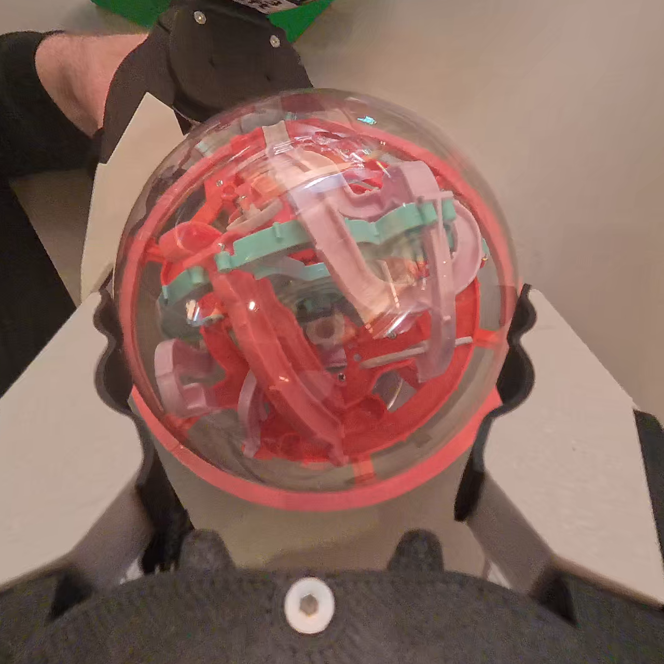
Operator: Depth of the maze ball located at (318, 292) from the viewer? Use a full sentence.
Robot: Seen from the camera, the maze ball located at (318, 292) lies at a depth of 12.5 centimetres.
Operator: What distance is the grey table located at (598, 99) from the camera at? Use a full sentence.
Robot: The depth of the grey table located at (598, 99) is 29.8 centimetres.
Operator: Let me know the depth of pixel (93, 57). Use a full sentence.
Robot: Relative to the camera, pixel (93, 57) sits at a depth of 23.2 centimetres.
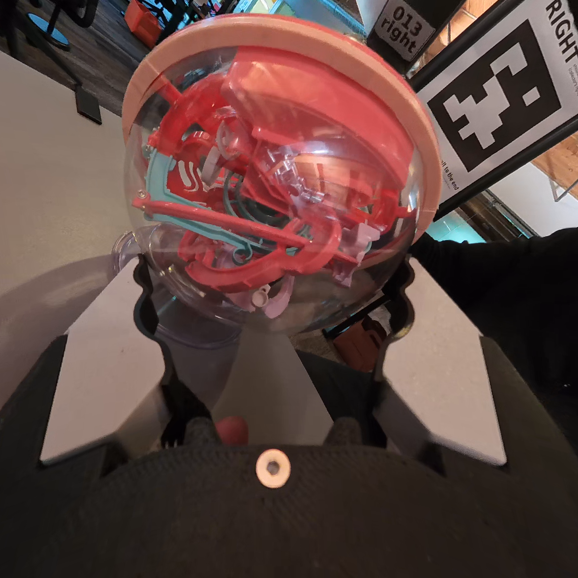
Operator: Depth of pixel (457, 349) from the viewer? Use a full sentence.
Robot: Seen from the camera, pixel (457, 349) lies at a depth of 8.1 centimetres.
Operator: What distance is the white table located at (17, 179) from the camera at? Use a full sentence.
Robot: The depth of the white table located at (17, 179) is 14.7 centimetres.
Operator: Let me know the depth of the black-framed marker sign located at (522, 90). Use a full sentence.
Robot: Relative to the camera, the black-framed marker sign located at (522, 90) sits at a depth of 44.7 centimetres.
